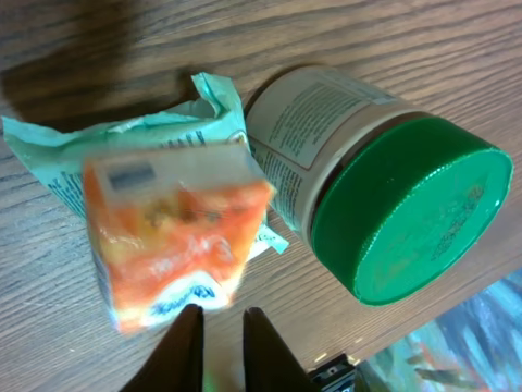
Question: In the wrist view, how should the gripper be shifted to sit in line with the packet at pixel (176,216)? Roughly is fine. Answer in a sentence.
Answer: In its own frame, the gripper should go toward the packet at pixel (176,216) by 1 centimeter left and 2 centimeters up.

